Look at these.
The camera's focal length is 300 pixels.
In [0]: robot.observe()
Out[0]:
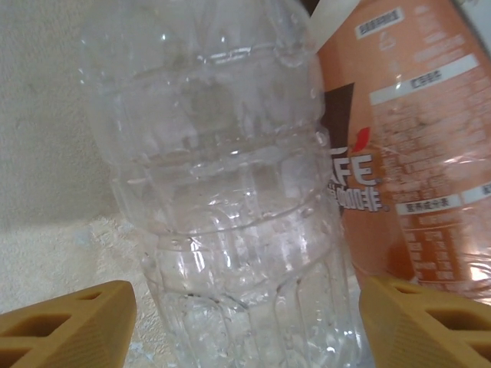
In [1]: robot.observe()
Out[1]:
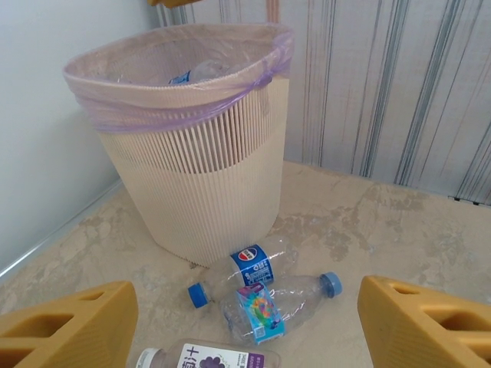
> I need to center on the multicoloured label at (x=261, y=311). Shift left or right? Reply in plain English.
It's right for the multicoloured label at (x=261, y=311).
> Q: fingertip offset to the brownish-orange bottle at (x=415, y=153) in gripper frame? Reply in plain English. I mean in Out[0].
The fingertips need to go 4.5 centimeters to the right, 4.4 centimeters up and 0.4 centimeters forward.
